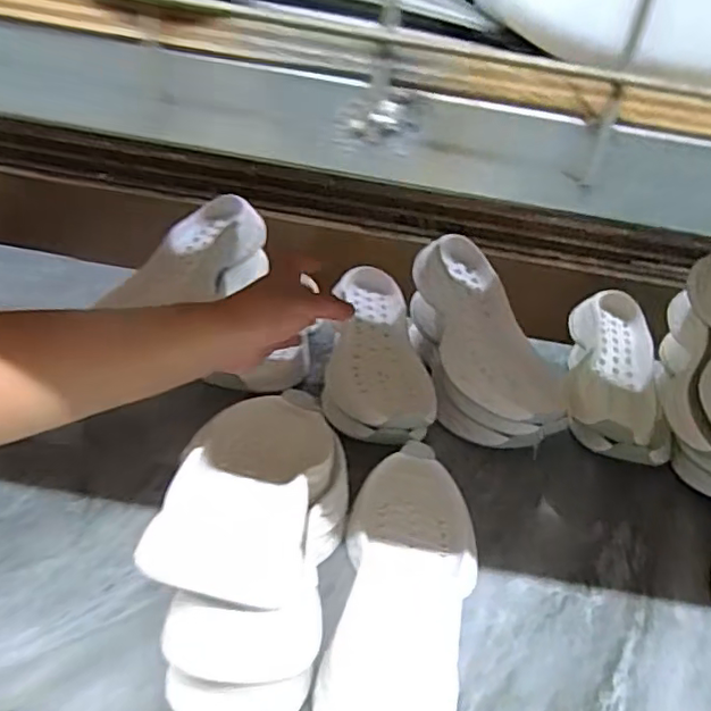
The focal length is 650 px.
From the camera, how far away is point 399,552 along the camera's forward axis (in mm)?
524

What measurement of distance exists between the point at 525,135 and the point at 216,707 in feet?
1.19

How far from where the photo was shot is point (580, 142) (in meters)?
0.19

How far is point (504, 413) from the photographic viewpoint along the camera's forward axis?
2.112 ft

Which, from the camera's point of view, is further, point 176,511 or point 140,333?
point 140,333

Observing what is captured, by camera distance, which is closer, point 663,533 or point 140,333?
point 140,333

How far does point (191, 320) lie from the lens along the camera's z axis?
1.465ft

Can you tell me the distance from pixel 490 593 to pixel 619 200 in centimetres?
40.1

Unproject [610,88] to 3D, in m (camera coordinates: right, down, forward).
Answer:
(0.073, -0.077, 0.186)

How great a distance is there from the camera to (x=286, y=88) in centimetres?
19.8

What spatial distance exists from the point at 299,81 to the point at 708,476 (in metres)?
0.64

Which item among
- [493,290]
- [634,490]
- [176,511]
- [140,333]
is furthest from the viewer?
[493,290]

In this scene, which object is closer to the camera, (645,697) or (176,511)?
(176,511)

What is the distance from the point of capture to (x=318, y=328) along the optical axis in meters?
0.85

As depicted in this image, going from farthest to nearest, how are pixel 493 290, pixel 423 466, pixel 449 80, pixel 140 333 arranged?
pixel 493 290 > pixel 423 466 > pixel 140 333 > pixel 449 80

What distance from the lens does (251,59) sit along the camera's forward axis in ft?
0.64

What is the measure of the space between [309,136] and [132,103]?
0.06 m

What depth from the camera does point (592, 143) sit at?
7.56 inches

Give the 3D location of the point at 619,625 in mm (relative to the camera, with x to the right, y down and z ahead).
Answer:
(209, 213, 511)

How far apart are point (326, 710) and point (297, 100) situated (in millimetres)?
366

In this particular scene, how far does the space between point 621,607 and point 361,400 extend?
293mm

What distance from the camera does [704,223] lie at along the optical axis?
0.20 metres

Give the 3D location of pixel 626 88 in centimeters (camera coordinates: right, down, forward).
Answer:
(7.7, -7.6, 18.4)
